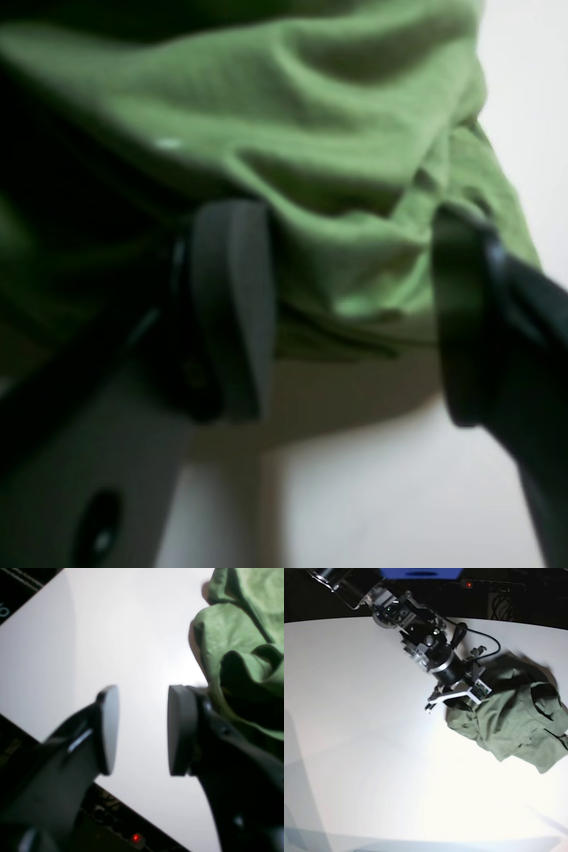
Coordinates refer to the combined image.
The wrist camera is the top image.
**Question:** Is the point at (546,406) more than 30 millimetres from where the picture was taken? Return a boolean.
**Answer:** True

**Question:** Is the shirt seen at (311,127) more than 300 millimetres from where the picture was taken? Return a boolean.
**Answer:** False

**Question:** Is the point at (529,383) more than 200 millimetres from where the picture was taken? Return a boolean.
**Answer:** False

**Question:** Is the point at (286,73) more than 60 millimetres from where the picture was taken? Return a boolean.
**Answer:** True

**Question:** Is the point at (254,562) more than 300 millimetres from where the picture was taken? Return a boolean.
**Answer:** False

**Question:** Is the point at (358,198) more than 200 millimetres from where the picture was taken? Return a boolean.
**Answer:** False

